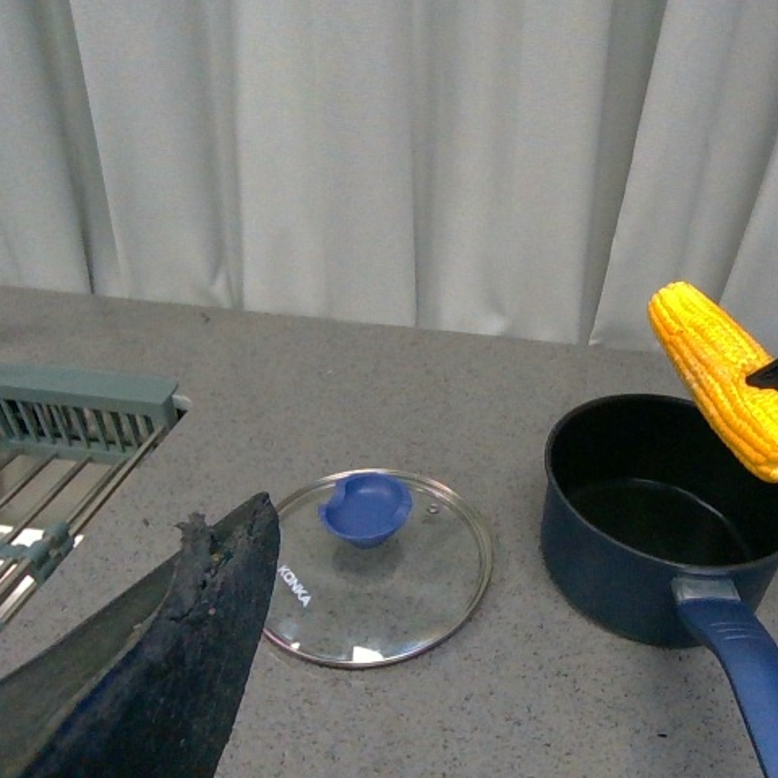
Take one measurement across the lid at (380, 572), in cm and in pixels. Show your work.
Physical size: about 12.2 cm
Opposite edges: (370, 665), (393, 471)
Size in pixels = sqrt((393 - 370)^2 + (665 - 471)^2) = 195 px
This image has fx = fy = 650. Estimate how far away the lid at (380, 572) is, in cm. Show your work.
Depth = focal length * physical size / size in pixels = 650 * 12.2 / 195 = 40.7 cm
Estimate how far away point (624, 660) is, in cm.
39.3
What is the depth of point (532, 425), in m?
0.593
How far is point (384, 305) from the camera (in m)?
0.727
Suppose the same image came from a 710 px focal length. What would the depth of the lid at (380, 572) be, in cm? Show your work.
Depth = focal length * physical size / size in pixels = 710 * 12.2 / 195 = 44.4 cm
